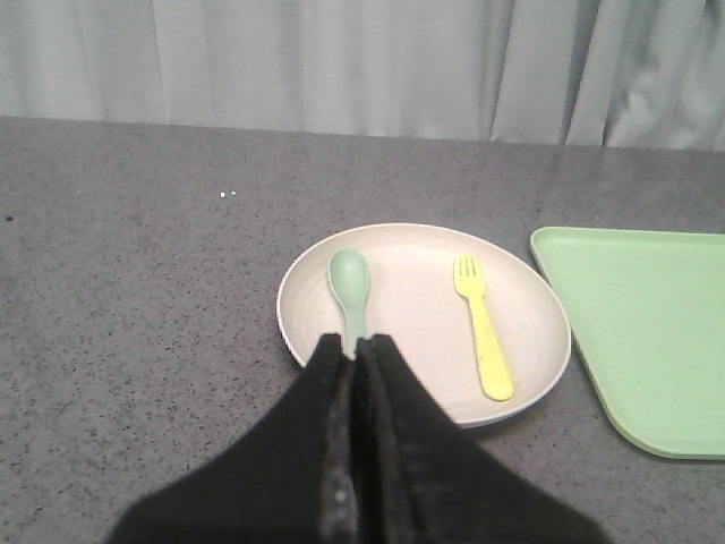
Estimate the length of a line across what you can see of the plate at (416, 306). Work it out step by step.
Real size ≈ 22.3 cm
Edge pixels: (292, 265), (564, 367)
Size in the image = sqrt((564 - 292)^2 + (367 - 265)^2) = 290 px
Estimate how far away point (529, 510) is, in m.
0.062
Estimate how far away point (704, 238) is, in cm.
58.4
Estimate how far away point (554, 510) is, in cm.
6.2
